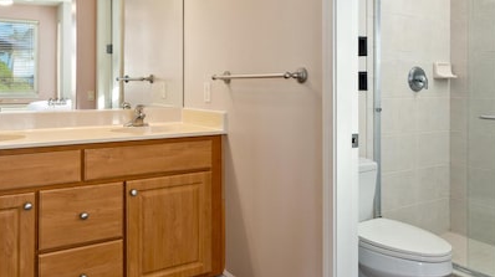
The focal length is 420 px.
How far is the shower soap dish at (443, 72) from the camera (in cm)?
270.7
